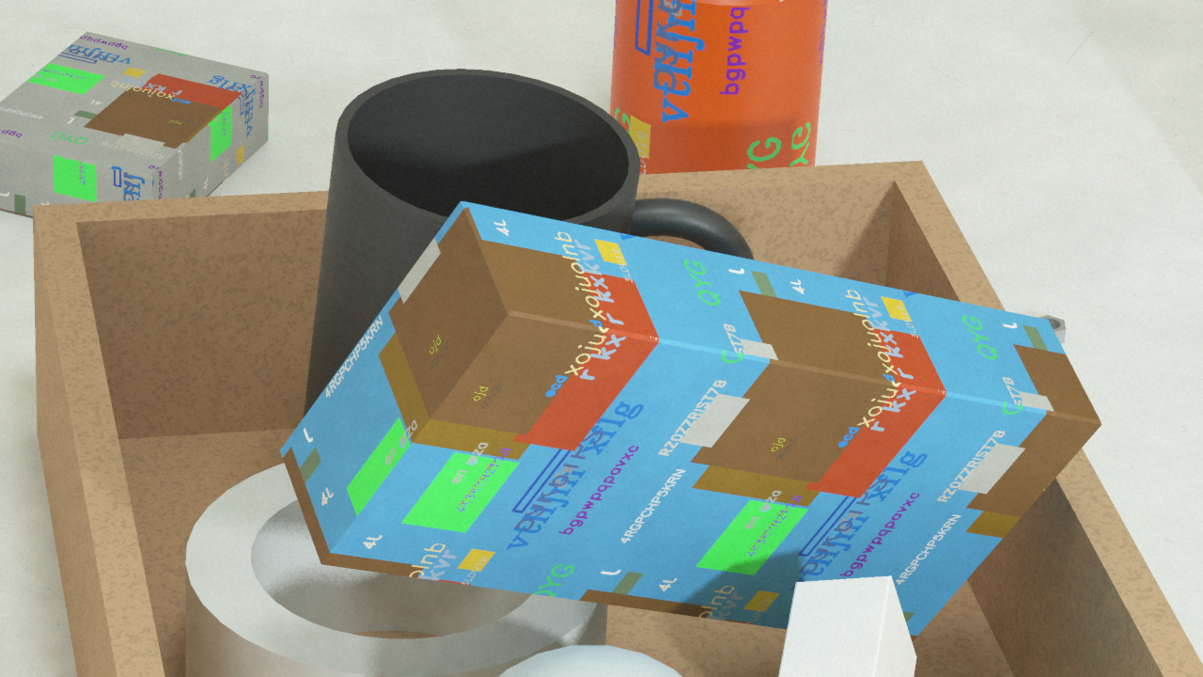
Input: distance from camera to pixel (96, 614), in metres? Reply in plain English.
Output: It's 1.086 meters away.
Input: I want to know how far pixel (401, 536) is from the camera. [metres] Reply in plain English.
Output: Approximately 1.024 meters.
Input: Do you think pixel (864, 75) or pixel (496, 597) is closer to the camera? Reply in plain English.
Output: Pixel (496, 597).
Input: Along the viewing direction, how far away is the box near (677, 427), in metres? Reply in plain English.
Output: Roughly 1.026 meters.
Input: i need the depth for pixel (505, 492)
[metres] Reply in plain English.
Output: Looks like 1.024 meters.
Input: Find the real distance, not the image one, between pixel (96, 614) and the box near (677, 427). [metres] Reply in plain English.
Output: Approximately 0.162 meters.
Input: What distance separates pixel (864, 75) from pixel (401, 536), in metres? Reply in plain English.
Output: They're about 0.515 meters apart.
